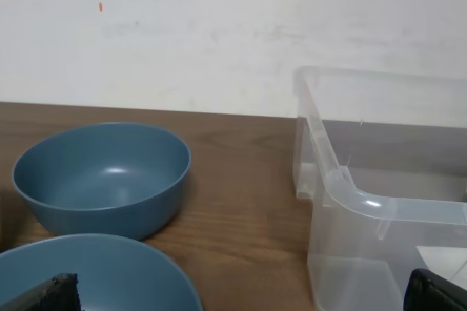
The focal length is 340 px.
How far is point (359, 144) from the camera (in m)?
0.452
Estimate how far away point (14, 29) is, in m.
0.537
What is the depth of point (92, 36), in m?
0.539
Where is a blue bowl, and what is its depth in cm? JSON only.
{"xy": [99, 177], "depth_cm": 40.1}
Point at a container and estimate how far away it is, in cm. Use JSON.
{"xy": [393, 129], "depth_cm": 44.1}
